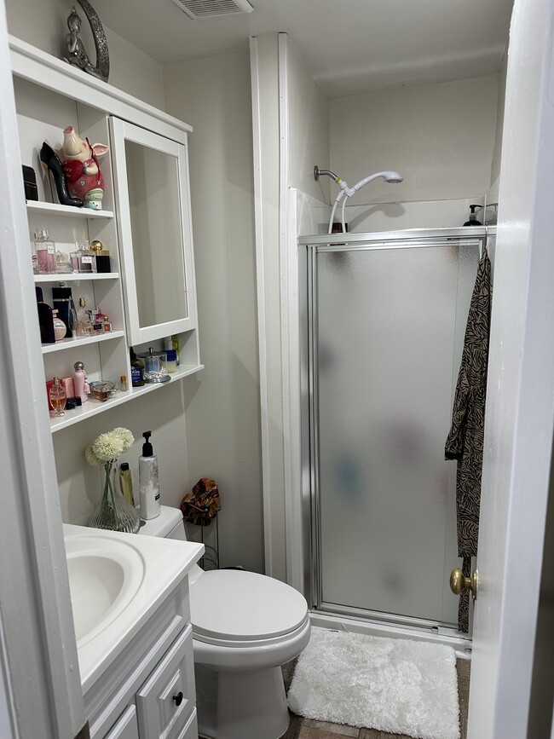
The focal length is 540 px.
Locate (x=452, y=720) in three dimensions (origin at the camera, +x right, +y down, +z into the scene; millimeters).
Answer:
(602, 1207, 1839)

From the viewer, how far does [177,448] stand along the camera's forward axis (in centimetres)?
236

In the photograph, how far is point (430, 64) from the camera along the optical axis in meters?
2.18

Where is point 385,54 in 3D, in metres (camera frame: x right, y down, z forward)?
(0.42, -1.22, 2.08)

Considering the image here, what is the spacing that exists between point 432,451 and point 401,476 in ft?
0.55

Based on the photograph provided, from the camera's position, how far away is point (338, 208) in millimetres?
2684

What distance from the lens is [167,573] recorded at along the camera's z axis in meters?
1.32

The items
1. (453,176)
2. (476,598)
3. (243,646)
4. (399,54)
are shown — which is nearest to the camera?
(476,598)

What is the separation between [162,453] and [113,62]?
4.83 ft

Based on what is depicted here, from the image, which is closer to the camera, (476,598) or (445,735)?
(476,598)

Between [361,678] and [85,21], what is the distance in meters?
2.48

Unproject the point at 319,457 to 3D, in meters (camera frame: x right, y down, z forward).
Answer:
(0.18, 0.38, 2.31)

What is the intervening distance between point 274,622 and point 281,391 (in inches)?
34.0

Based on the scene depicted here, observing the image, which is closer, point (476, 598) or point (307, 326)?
point (476, 598)

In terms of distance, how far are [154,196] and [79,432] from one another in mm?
835

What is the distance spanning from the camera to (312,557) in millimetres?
2408

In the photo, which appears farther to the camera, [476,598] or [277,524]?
[277,524]

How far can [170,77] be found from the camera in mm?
2166

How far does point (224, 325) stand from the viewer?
7.46 ft

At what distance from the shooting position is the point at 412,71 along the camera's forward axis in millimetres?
2246

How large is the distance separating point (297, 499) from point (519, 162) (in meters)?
1.90

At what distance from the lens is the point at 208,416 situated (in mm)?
2375

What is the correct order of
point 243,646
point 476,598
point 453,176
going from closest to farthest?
point 476,598
point 243,646
point 453,176
